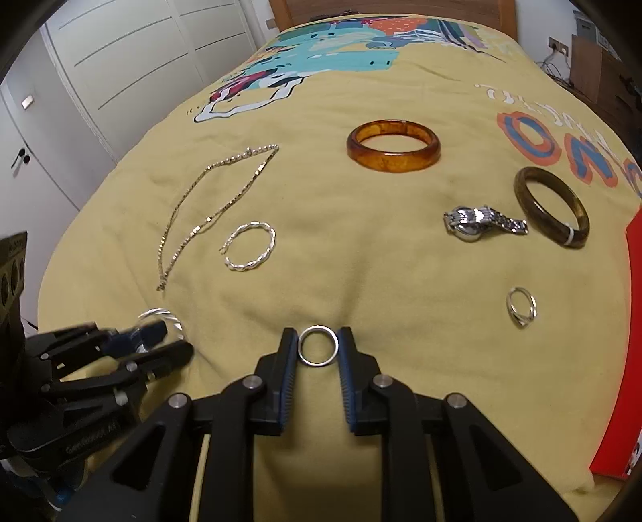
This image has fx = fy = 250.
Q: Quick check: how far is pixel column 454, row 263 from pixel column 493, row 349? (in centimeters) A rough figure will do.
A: 5 cm
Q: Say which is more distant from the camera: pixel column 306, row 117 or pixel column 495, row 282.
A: pixel column 306, row 117
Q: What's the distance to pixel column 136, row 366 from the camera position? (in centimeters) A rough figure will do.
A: 9 cm
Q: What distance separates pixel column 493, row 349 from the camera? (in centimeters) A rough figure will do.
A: 9 cm
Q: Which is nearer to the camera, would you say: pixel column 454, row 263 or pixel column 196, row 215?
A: pixel column 454, row 263
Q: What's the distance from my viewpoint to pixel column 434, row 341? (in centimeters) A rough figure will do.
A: 10 cm
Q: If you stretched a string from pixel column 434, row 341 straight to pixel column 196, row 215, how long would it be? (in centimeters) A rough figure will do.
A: 20 cm
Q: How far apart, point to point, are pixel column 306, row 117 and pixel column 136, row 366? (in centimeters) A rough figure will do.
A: 27 cm
